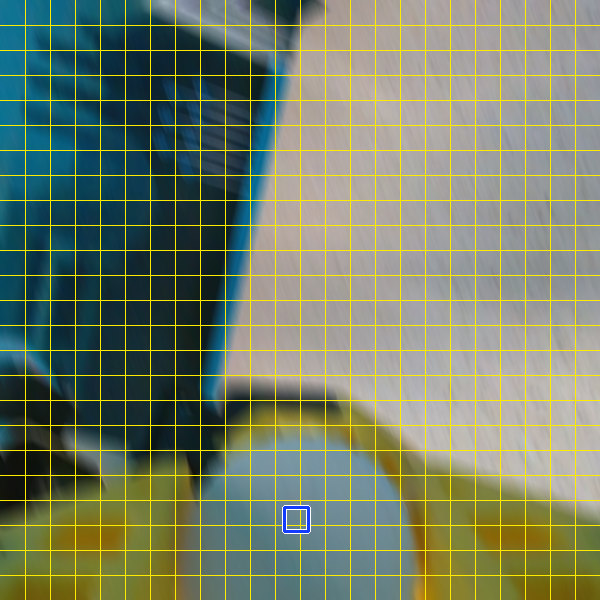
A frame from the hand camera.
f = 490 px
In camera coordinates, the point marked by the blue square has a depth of 0.082 metres.
